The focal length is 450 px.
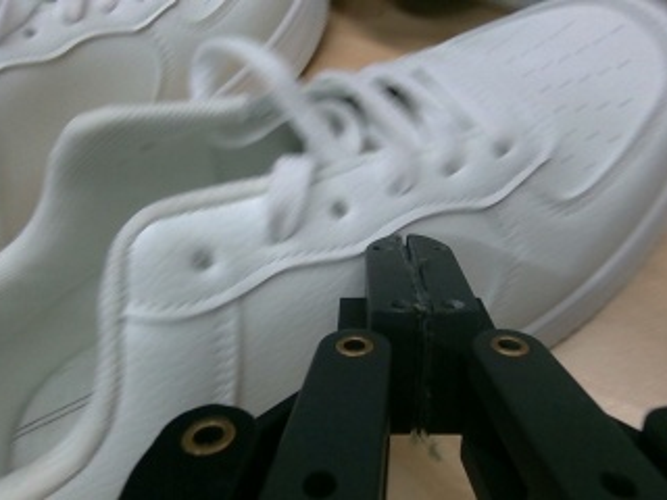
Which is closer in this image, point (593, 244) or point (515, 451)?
point (515, 451)

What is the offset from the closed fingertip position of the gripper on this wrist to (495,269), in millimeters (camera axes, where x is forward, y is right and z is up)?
(4, 25, 1)

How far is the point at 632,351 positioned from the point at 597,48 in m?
0.101

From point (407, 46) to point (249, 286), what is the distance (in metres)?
0.193

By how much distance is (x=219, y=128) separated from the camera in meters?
0.133

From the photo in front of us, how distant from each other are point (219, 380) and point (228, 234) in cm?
3.1

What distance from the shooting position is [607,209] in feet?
0.396

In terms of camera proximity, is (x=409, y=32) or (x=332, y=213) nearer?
(x=332, y=213)

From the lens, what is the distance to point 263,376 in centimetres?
9.8

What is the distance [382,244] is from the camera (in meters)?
0.100

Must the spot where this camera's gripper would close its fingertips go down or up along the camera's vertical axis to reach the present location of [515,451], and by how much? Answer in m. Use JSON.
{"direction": "down", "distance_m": 0.018}

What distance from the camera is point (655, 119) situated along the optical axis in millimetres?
122

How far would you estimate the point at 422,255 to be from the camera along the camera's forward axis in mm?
94

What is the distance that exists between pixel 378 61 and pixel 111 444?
0.215m

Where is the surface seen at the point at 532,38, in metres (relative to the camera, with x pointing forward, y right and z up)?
(0.152, 0.069, 0.074)

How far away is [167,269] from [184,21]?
0.502 ft

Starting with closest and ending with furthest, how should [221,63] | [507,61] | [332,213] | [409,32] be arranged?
[332,213] → [507,61] → [221,63] → [409,32]

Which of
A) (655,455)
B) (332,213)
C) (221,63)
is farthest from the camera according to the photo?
(221,63)

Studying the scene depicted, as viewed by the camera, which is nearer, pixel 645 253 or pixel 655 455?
pixel 655 455

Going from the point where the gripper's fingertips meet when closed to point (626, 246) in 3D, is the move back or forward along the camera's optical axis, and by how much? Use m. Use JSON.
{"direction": "forward", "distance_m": 0.021}

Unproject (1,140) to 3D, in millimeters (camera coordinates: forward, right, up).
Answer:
(184, -128, 42)

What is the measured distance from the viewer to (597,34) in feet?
0.481

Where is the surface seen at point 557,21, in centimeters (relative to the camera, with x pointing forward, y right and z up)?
(15.5, 8.0, 8.2)

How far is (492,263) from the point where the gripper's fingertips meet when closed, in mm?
24

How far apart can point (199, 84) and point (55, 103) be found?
0.188 feet

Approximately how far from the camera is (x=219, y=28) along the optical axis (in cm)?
21.3

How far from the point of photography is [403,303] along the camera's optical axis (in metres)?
0.079
